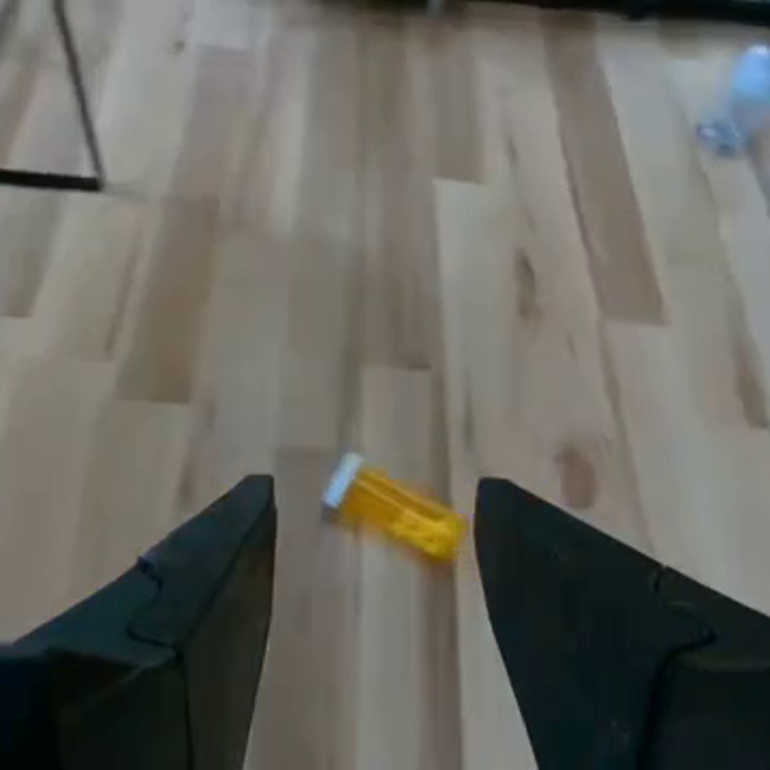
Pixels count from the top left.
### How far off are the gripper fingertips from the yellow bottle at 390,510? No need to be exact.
Around 8 inches, I'd say.

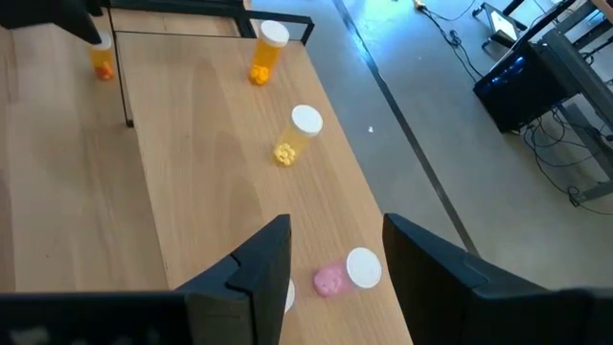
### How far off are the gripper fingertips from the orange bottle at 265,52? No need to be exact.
Around 9 inches, I'd say.

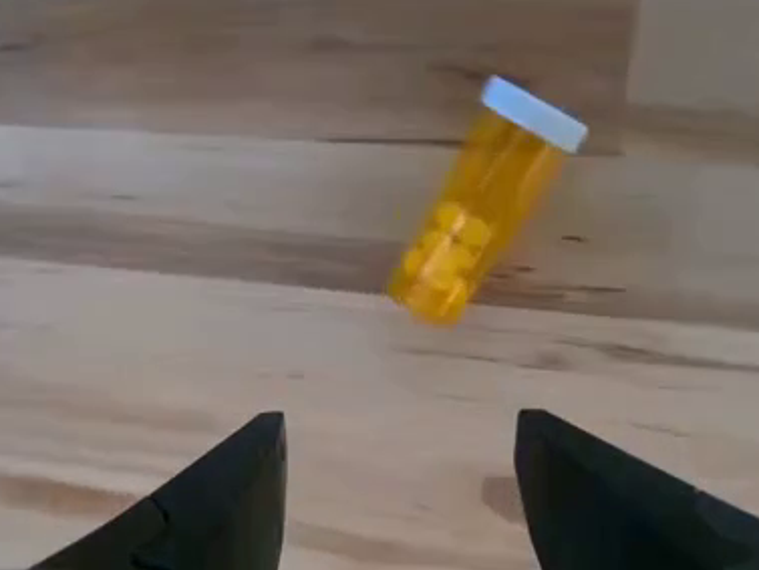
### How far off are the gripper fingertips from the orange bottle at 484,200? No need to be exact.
Around 4 inches, I'd say.

